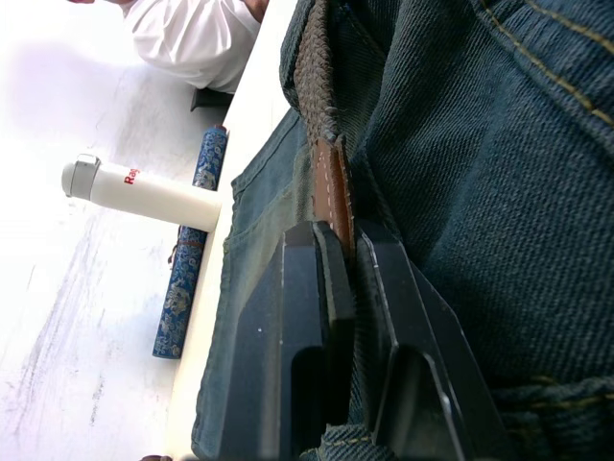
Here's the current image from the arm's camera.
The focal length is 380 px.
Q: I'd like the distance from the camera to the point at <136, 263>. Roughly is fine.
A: 67 centimeters
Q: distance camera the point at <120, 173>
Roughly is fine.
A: 54 centimeters
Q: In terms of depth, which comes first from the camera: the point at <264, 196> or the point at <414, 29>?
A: the point at <414, 29>
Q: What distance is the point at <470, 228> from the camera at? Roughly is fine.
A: 8 centimeters
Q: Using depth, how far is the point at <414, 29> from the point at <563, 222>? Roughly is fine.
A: 7 centimeters
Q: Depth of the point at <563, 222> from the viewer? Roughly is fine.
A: 7 centimeters
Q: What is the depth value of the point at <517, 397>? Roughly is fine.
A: 6 centimeters
